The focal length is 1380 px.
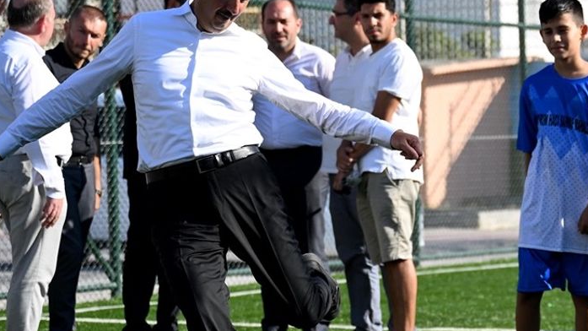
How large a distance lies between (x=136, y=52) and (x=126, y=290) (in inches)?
126

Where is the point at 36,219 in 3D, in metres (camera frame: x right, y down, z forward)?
(-1.29, 0.27, 6.96)

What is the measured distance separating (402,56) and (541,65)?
35.3 ft

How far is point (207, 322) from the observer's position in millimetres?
4762

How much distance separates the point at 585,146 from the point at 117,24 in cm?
631

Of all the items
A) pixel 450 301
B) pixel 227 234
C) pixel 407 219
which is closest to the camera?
pixel 227 234

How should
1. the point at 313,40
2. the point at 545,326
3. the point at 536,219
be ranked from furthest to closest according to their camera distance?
1. the point at 313,40
2. the point at 545,326
3. the point at 536,219

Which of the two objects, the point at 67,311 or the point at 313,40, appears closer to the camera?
the point at 67,311

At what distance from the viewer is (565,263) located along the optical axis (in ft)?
20.3

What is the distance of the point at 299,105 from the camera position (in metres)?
5.02

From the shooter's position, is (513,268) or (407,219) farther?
(513,268)

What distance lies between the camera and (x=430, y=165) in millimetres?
18714

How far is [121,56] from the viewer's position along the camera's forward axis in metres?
4.92

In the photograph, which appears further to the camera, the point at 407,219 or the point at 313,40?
the point at 313,40

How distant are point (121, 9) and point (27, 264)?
17.5ft

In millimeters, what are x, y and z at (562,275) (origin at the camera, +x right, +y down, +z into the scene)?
(1213, 498, 6221)

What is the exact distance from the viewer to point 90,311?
10524mm

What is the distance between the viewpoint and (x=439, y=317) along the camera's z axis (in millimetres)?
9882

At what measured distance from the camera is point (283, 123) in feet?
26.5

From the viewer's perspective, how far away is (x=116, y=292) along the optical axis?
11.6 meters

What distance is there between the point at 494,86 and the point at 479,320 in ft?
29.8

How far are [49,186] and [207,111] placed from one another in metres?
2.21

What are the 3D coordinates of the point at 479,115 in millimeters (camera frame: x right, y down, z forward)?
(2550, -690, 18971)
